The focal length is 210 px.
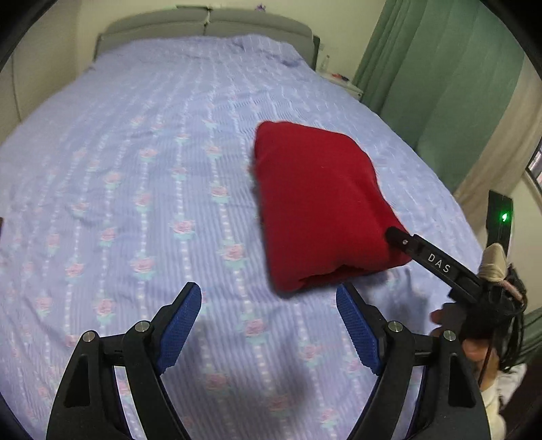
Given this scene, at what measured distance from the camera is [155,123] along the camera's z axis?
30.7 centimetres

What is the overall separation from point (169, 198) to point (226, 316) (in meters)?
0.151

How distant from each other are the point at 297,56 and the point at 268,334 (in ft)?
4.535

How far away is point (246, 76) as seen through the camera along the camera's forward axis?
0.565m

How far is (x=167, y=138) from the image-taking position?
28.5 centimetres

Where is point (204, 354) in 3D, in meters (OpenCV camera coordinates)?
(-0.056, 0.110, 0.156)

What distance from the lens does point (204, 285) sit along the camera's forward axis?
192 mm

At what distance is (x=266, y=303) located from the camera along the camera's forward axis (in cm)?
19.7

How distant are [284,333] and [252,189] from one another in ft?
0.586

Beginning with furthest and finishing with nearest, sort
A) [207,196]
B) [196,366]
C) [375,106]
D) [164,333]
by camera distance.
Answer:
1. [375,106]
2. [207,196]
3. [196,366]
4. [164,333]

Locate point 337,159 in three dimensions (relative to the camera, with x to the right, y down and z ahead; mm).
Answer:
(81, -82, 222)

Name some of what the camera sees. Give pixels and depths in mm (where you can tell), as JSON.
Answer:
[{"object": "headboard", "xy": [210, 22]}, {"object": "bed", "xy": [135, 152], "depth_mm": 256}]

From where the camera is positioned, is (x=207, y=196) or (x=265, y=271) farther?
(x=207, y=196)

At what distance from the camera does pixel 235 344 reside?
0.169m

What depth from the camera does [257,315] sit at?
189mm

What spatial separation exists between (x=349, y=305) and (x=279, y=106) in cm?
48.4

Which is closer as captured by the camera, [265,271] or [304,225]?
[304,225]

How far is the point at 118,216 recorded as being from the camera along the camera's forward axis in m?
0.200
